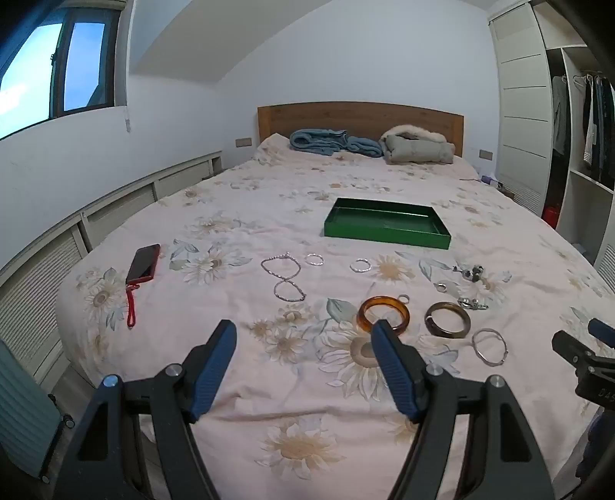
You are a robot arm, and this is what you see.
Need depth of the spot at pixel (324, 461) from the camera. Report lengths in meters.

0.171 m.

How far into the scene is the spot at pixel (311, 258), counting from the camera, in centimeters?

47.2 cm.

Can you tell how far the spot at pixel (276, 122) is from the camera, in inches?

73.0 in.

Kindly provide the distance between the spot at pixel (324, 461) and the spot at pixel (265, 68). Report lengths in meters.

2.469 m.

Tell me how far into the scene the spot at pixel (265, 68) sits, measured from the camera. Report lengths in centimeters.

163.3 cm.

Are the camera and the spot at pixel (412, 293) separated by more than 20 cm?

Yes.

